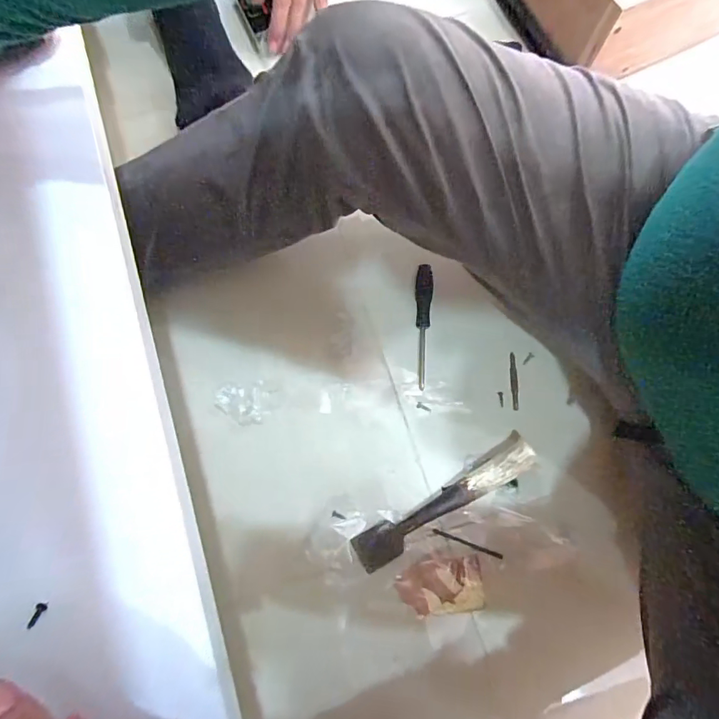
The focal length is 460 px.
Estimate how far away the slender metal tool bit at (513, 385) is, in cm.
50.2
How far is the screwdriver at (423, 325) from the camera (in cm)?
51.0
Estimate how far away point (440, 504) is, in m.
0.446
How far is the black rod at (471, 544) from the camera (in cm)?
47.0
